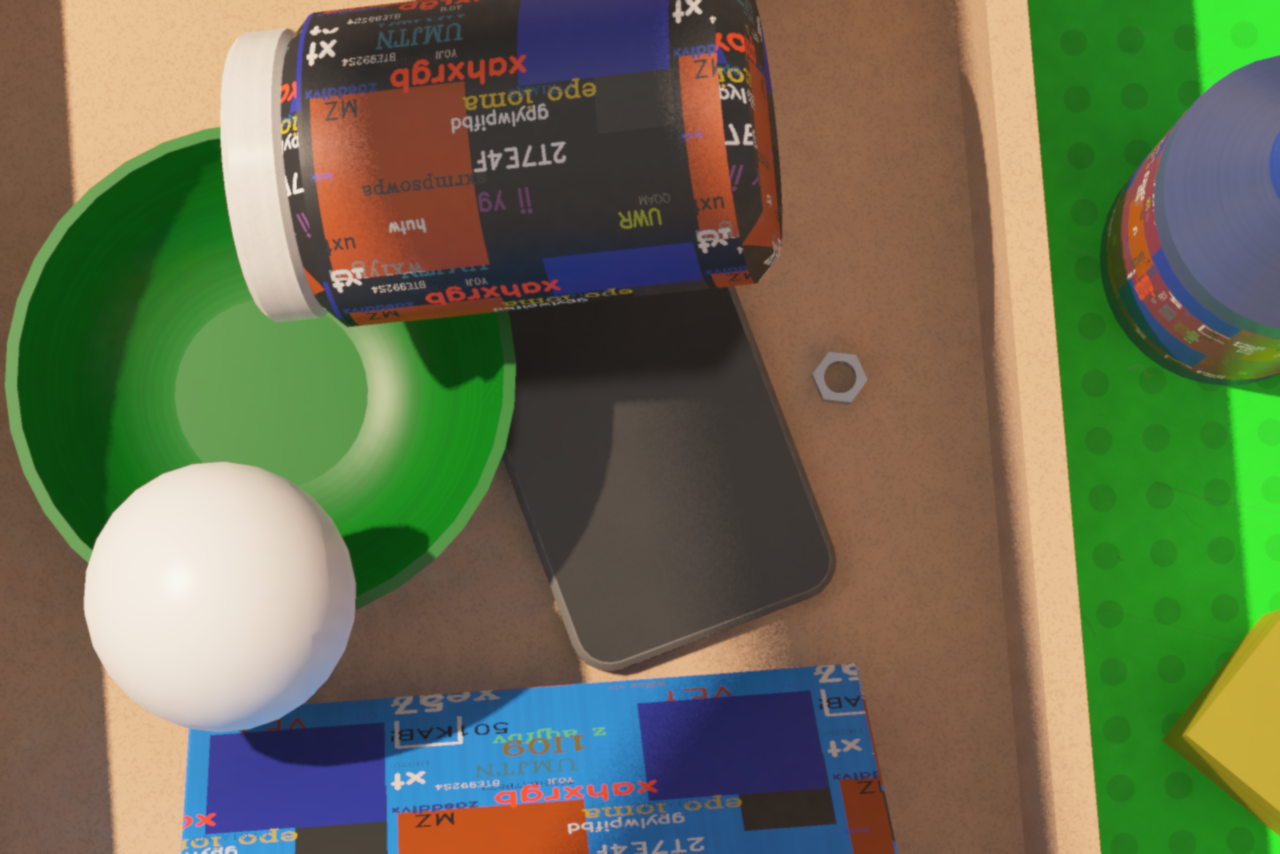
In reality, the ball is sixty-six millimetres wide.
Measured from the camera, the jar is one thousand five millimetres away.
